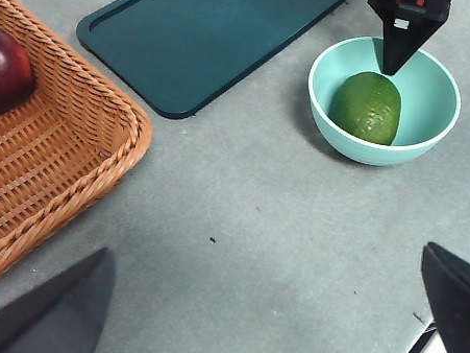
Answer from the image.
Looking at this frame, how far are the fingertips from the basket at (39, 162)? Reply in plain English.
324 millimeters, roughly.
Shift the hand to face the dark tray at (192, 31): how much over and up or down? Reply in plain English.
Go 80 millimeters to the left and 10 millimeters up.
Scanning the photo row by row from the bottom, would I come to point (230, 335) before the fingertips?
Yes.
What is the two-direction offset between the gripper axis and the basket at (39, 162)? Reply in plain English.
To line the gripper up with the basket at (39, 162) in its own frame, it should move 189 millimeters to the left and 78 millimeters down.
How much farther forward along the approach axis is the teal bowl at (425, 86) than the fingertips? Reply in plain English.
The teal bowl at (425, 86): 287 millimeters.
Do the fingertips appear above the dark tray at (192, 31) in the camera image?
No.
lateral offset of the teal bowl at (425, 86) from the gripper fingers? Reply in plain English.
130 millimeters to the right, roughly.
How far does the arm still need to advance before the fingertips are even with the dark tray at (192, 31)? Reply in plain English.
The dark tray at (192, 31) is 383 millimeters ahead.
